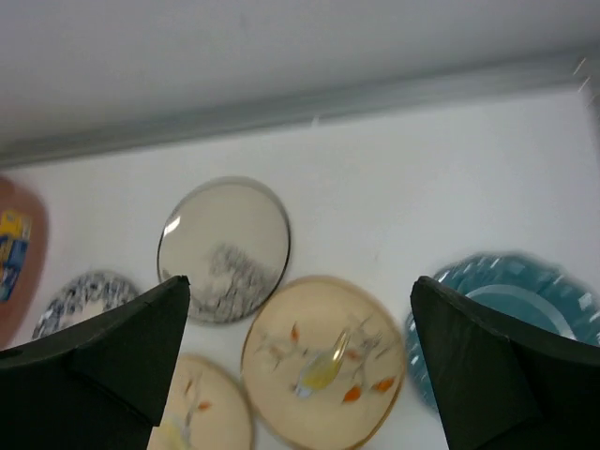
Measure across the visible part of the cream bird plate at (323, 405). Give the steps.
Physical size ≈ 19.9 cm
Edge pixels: (274, 433), (371, 296)
Size in pixels = √((371 − 274)² + (433 − 296)²) = 168 px
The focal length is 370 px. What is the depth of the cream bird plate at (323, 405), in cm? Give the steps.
Depth = focal length × physical size ÷ size in pixels = 370 × 19.9 ÷ 168 = 43.8 cm
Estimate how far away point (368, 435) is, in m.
0.405
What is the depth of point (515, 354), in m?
0.077
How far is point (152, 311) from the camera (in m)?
0.112
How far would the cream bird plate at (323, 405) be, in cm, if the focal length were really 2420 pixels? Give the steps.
Depth = focal length × physical size ÷ size in pixels = 2420 × 19.9 ÷ 168 = 286.7 cm
